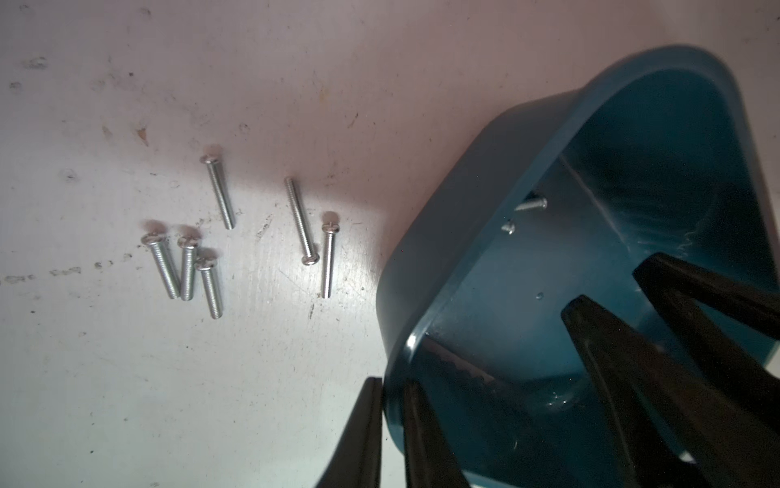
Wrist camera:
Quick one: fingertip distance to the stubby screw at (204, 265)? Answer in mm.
107 mm
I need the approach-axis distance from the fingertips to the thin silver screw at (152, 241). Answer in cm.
4.9 cm
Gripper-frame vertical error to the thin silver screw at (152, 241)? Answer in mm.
up 31 mm
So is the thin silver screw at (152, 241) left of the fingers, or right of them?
left
